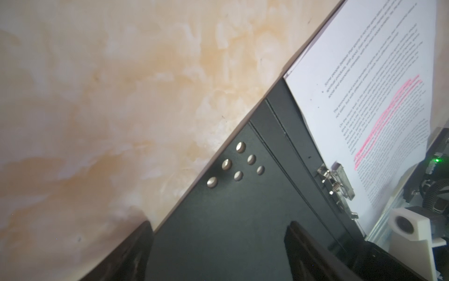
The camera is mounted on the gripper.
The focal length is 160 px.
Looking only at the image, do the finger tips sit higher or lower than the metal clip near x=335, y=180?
The finger tips are lower in the image.

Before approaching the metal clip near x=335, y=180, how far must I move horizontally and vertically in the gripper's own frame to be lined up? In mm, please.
Move 128 mm to the right and 24 mm down.

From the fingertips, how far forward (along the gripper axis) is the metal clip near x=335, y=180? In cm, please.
Approx. 7.0 cm.

